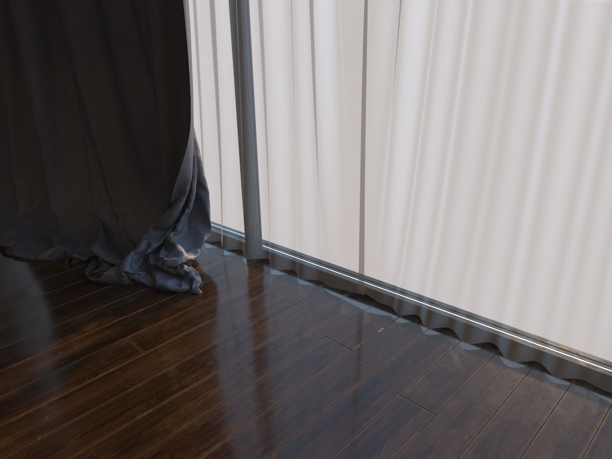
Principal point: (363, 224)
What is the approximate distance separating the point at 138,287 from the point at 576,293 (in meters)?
1.70

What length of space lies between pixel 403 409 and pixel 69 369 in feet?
3.58

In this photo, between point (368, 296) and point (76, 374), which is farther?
point (368, 296)

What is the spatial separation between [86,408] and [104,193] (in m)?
1.30

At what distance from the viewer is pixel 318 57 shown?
184cm

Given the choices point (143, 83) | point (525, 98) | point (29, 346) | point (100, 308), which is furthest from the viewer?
point (143, 83)

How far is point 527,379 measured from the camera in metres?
1.74

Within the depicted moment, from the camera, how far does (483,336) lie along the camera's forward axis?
188cm

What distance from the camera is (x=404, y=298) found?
200cm

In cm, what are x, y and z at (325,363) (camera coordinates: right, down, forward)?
(-13, 47, 178)

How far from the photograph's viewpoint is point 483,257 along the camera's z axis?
174cm

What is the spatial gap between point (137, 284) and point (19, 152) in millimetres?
1113

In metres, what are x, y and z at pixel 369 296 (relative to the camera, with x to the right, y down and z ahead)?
(0.02, 0.30, 2.18)

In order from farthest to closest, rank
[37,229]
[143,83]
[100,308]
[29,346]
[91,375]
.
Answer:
1. [37,229]
2. [143,83]
3. [100,308]
4. [29,346]
5. [91,375]

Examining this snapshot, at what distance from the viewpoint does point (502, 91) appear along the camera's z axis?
155 cm

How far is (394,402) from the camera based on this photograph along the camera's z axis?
1620mm

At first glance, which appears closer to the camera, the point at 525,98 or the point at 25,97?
the point at 525,98

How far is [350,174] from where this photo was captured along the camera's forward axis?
1.97 m

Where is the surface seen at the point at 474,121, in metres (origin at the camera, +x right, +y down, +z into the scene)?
(0.34, -0.32, 1.62)

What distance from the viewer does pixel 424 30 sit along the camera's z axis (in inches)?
65.0

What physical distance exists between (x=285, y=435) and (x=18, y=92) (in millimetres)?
2259

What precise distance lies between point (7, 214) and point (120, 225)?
692mm

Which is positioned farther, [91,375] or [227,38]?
[227,38]
